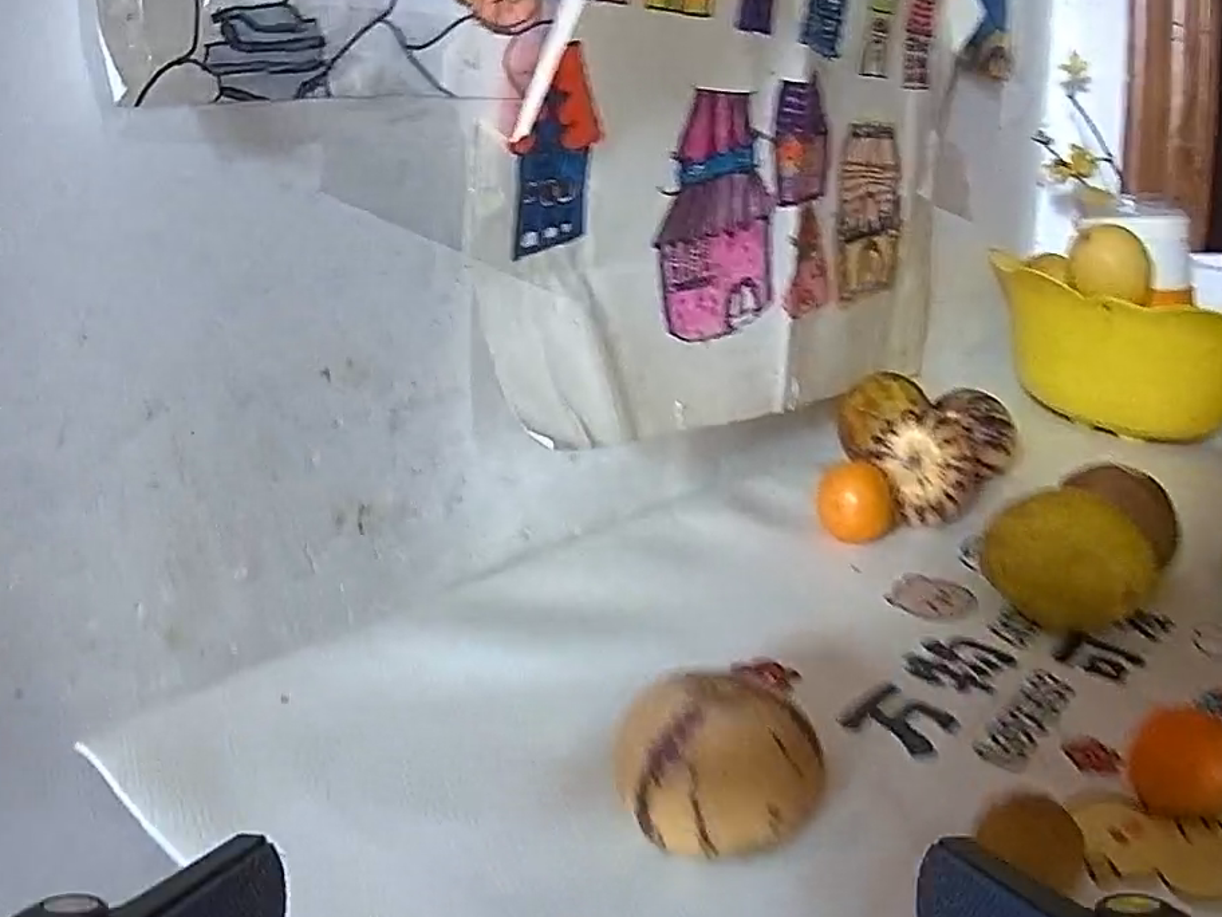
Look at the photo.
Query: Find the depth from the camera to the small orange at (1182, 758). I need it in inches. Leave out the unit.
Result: 9.5
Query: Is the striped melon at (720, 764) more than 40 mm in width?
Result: Yep.
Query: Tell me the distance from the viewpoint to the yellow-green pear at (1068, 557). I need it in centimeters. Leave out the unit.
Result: 32.5
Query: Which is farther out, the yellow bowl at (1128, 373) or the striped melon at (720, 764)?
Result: yellow bowl
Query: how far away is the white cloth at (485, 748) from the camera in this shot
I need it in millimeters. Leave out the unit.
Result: 275
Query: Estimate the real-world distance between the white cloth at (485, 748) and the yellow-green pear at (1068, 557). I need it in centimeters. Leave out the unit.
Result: 21.1
